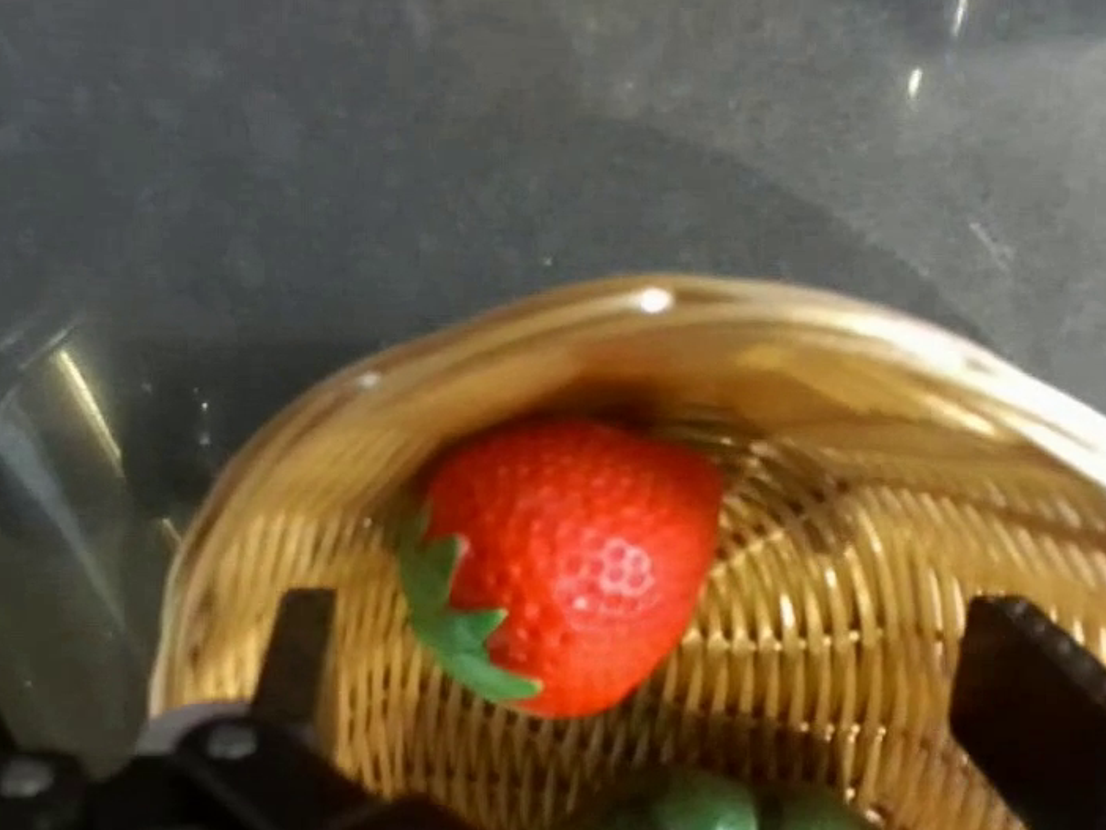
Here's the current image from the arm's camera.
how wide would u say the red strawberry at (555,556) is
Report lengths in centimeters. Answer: 4.3
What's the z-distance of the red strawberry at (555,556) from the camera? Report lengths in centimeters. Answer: 16.4
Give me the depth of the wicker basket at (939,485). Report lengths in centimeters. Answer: 16.9
